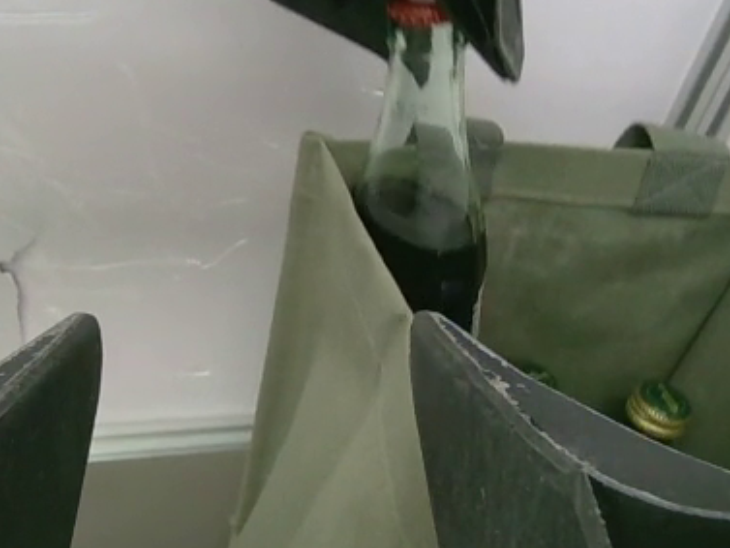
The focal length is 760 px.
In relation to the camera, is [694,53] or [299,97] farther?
[694,53]

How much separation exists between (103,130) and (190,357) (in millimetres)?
210

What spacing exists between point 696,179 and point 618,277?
6.2 cm

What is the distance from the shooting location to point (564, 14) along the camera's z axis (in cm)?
48.0

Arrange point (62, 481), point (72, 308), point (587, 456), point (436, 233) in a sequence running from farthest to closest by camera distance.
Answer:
point (72, 308) → point (436, 233) → point (62, 481) → point (587, 456)

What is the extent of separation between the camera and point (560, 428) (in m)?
0.09

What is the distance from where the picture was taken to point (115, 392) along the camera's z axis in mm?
580

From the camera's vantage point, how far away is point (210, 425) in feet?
1.98

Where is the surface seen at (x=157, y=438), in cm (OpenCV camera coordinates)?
(-15.2, 12.0, 54.9)

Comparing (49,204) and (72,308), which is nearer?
(49,204)

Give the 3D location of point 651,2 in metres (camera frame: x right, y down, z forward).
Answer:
(0.181, -0.173, 0.494)

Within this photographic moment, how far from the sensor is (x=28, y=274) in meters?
0.49

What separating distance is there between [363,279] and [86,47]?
0.24 meters

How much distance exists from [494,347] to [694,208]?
0.12 m

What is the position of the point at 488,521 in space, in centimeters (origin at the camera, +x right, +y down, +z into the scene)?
(1.6, 3.2, 10.4)

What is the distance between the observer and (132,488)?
1.652 feet

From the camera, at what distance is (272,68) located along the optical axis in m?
0.45

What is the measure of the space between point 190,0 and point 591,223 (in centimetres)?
24.1

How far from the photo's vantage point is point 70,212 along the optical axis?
46.9 cm

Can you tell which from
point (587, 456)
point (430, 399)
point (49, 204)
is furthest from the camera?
point (49, 204)

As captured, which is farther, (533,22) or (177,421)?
(177,421)

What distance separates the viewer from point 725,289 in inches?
16.13

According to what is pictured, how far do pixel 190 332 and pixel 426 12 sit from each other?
384 mm
